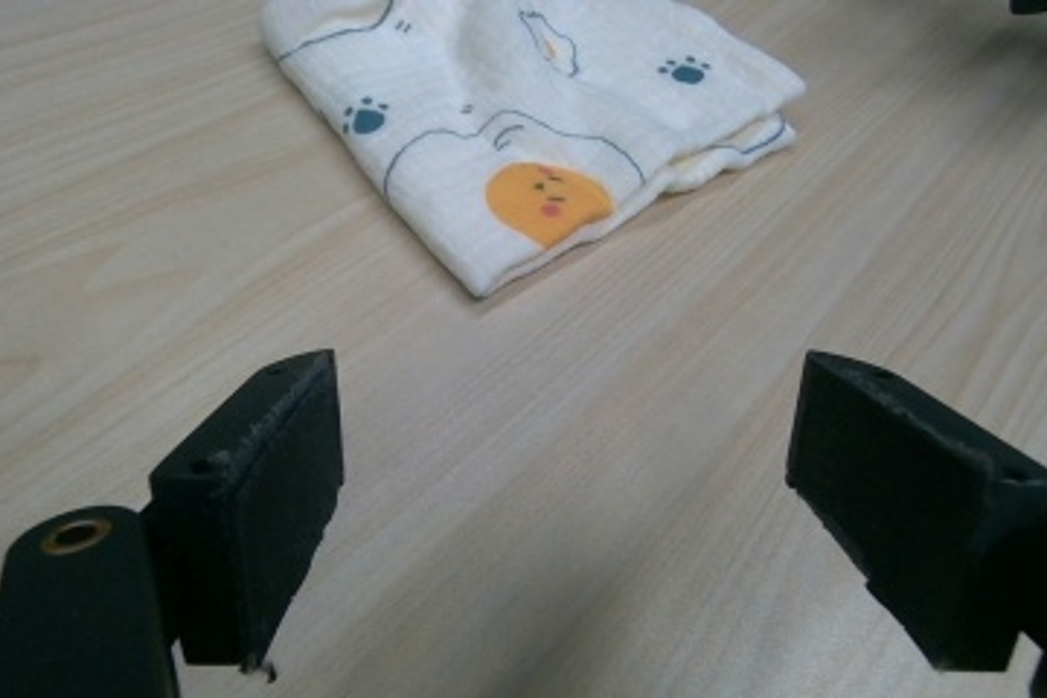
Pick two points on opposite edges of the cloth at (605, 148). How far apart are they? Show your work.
Real span ≈ 15.0 cm
Edge pixels: (347, 148), (783, 148)
Apparent span = 783 − 347 = 436 px
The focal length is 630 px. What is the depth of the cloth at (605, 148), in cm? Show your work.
Distance = focal length × real span ÷ apparent span = 630 × 15.0 ÷ 436 = 21.7 cm
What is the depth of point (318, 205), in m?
0.188
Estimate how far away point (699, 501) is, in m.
0.146
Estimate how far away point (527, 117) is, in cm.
20.0
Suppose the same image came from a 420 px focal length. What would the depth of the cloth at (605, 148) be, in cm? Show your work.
Distance = focal length × real span ÷ apparent span = 420 × 15.0 ÷ 436 = 14.4 cm
